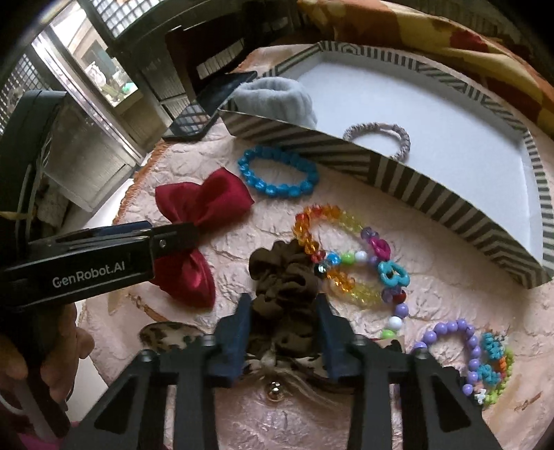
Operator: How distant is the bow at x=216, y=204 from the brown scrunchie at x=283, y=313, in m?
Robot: 0.094
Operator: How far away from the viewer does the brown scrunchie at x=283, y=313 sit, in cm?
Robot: 10.7
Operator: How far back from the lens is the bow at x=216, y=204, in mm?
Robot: 152
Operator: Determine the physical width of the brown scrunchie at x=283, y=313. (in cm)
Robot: 3.1
